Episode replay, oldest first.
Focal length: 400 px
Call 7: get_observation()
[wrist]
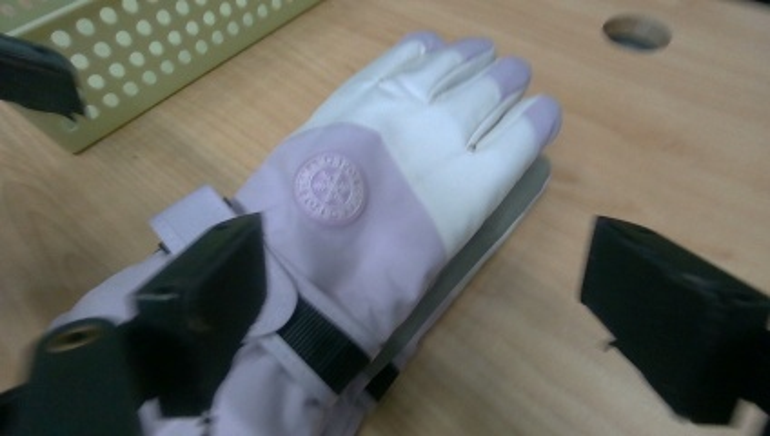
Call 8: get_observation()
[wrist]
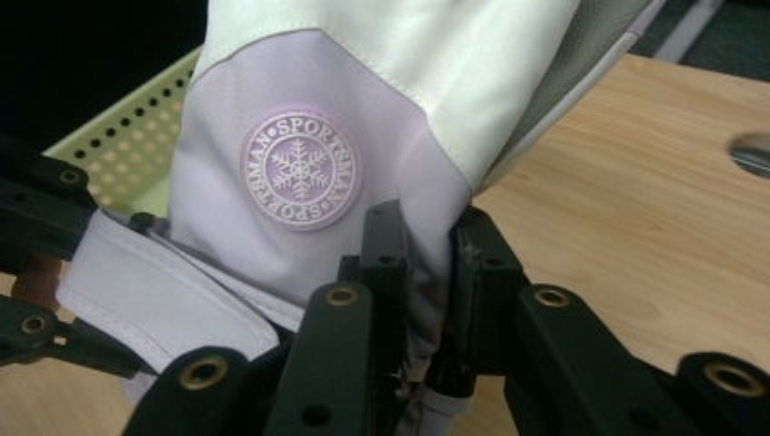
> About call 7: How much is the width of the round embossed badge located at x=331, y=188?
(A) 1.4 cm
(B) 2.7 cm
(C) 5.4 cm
B
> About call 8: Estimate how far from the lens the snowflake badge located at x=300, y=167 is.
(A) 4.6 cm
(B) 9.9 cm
B
